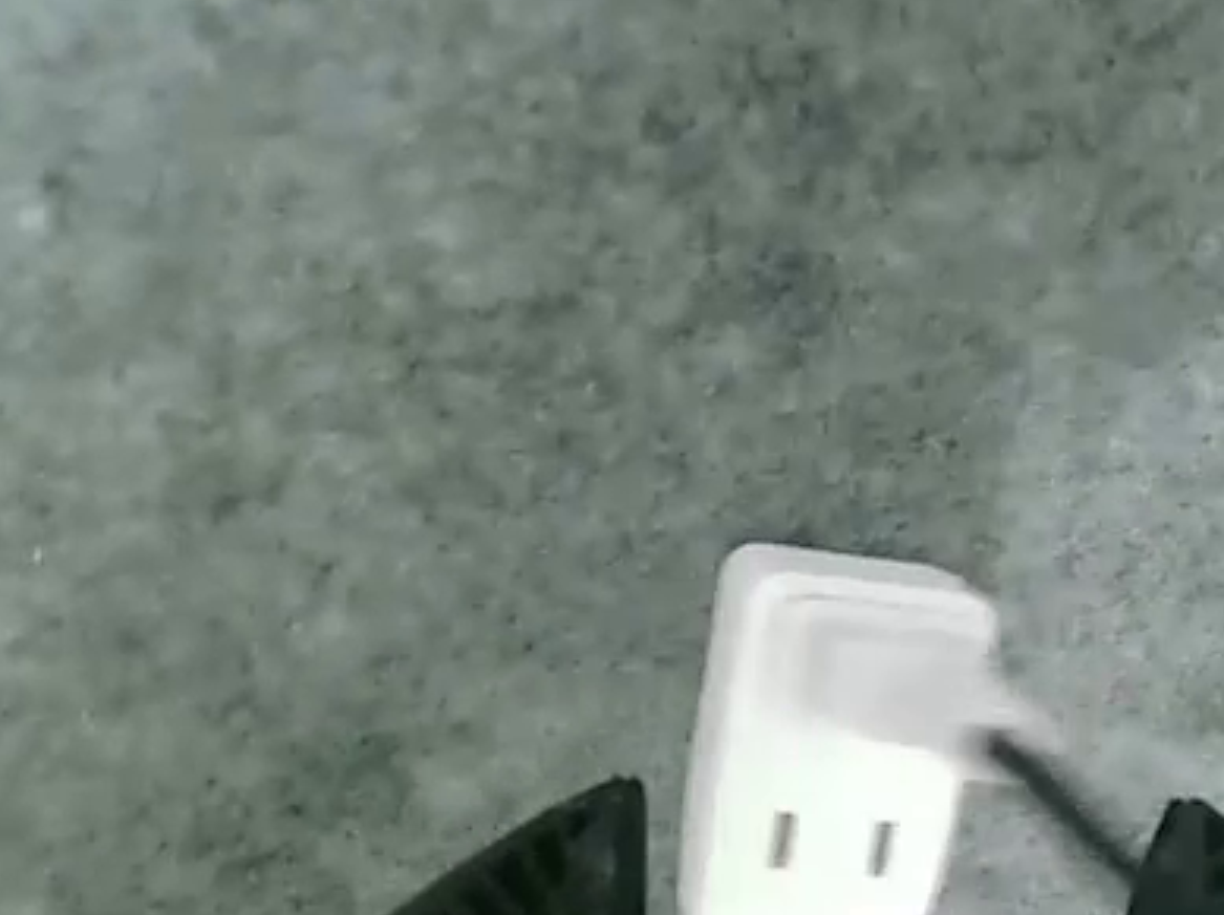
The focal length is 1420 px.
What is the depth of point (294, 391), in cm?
16.8
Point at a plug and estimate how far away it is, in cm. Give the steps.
Position in the image: (851, 690)
Edge pixels: (693, 766), (958, 804)
Size in pixels = √((958 − 693)² + (804 − 766)²) = 268 px
Actual size ≈ 3.2 cm
Distance = focal length × actual size / size in pixels = 1420 × 3.2 / 268 = 17.0 cm
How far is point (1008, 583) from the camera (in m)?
0.181
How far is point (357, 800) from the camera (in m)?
0.182
